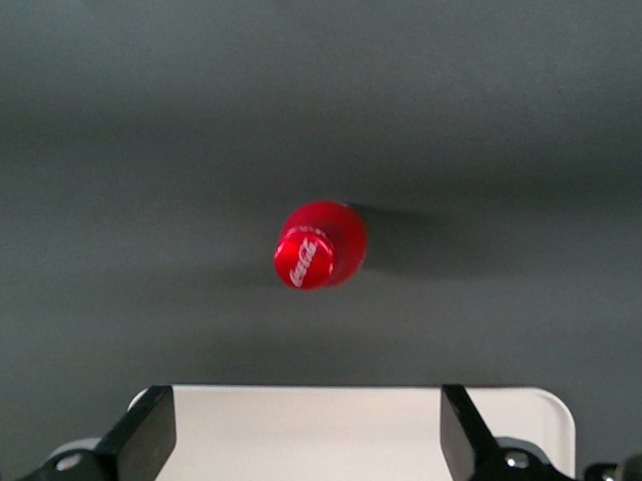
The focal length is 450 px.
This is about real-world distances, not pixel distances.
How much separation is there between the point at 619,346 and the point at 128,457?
1.245 feet

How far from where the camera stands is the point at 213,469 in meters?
0.397

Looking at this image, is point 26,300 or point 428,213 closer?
point 428,213

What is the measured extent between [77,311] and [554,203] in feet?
1.357

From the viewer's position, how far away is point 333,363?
38.0 cm

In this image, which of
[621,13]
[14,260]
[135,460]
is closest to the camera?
[135,460]

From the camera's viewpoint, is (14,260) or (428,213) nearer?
(428,213)

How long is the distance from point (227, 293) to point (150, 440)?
26.2 centimetres

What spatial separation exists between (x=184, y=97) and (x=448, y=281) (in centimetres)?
26.6

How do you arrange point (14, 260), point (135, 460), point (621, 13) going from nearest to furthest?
point (135, 460) → point (621, 13) → point (14, 260)

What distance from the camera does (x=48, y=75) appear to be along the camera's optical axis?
0.388 meters

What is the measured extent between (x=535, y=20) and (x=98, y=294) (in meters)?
0.427

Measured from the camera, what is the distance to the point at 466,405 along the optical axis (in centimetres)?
12.0

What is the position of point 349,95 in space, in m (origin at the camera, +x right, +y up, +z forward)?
(0.023, 0.118, 0.364)

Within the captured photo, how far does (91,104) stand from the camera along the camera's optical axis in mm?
386

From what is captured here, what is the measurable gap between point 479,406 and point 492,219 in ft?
0.509

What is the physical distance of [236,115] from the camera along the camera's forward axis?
1.229 ft

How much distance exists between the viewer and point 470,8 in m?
0.351

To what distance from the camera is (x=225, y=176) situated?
379mm

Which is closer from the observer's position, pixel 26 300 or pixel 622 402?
pixel 622 402

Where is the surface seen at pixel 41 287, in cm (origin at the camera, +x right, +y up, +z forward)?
(-24.7, -4.1, 40.2)

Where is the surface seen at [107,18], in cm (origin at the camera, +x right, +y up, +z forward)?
(-18.0, 18.8, 37.9)

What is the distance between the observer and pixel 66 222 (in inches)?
15.57
